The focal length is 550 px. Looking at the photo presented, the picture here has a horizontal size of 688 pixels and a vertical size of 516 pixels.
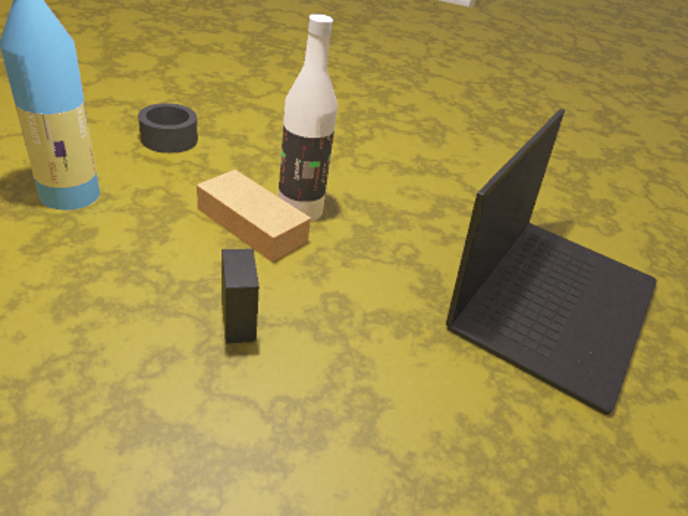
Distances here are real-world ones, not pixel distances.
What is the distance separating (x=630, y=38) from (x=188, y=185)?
1819 millimetres

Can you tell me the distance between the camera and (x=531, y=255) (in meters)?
0.89

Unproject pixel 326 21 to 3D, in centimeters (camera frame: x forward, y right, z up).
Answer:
(72.9, -2.3, 30.6)

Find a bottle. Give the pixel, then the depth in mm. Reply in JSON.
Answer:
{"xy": [308, 126], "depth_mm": 790}

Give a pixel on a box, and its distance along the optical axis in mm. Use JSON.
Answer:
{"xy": [253, 214], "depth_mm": 813}

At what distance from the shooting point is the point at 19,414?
1.841ft

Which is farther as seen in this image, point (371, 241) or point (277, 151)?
point (277, 151)

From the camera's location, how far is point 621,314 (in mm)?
811

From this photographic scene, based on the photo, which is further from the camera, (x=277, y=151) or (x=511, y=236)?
(x=277, y=151)

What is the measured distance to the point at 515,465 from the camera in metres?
0.60

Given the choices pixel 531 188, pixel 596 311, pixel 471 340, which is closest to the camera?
pixel 471 340

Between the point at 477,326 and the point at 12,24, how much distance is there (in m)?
0.70

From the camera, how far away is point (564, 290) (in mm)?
834

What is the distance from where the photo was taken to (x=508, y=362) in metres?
0.72

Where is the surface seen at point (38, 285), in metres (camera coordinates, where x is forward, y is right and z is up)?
(0.706, -0.395, -0.035)

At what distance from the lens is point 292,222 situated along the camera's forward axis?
813 millimetres

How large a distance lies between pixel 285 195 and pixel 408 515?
510mm

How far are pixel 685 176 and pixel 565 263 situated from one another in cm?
54.4

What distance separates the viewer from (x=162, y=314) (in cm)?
69.7
